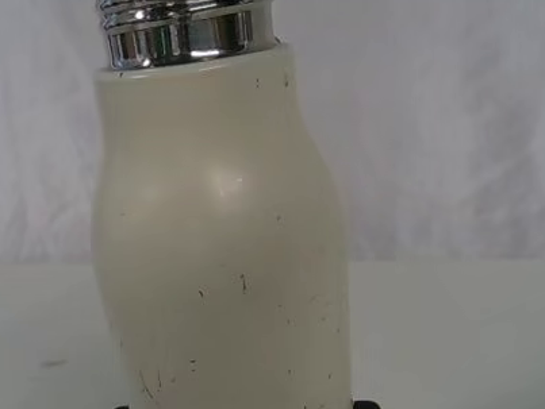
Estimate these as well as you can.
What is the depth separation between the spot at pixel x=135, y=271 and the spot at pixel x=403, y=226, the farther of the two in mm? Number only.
408
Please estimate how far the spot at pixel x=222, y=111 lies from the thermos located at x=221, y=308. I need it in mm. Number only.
44
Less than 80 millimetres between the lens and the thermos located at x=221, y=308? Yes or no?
no
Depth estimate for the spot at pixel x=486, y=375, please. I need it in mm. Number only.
321
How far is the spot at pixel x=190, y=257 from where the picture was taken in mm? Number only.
115
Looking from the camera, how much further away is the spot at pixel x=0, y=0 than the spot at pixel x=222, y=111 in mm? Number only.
396
